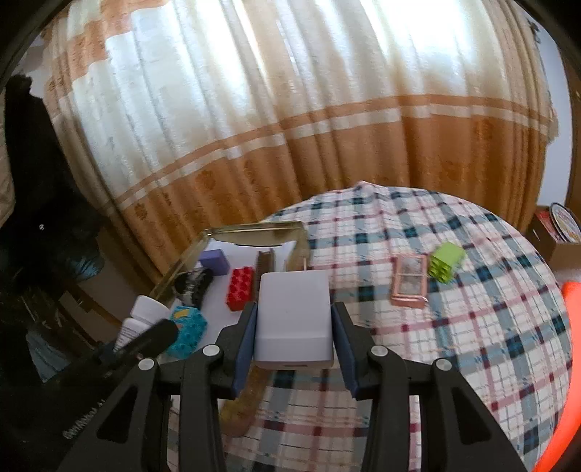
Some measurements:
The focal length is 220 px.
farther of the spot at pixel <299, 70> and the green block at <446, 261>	spot at pixel <299, 70>
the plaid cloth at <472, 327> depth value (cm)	16.7
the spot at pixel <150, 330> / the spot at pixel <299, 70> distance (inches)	23.8
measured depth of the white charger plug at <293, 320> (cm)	10.4
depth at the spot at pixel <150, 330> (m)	0.115
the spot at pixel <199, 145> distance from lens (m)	0.640
